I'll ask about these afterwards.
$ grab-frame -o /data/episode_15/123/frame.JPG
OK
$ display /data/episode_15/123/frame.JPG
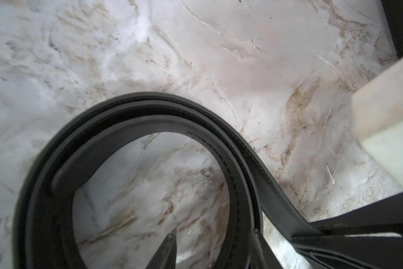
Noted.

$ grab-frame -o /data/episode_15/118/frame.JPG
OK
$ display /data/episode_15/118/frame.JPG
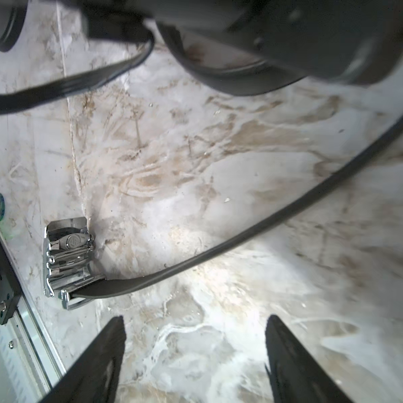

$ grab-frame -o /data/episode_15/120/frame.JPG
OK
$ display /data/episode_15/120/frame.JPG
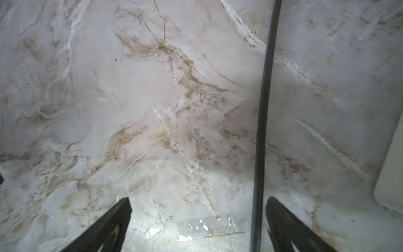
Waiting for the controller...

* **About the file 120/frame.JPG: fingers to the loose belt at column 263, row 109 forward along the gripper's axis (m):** 0.075
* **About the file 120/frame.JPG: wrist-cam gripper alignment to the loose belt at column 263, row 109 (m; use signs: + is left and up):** -0.066, 0.037
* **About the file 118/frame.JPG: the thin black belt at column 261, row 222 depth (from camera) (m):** 0.147
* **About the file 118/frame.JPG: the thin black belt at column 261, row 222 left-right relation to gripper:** right
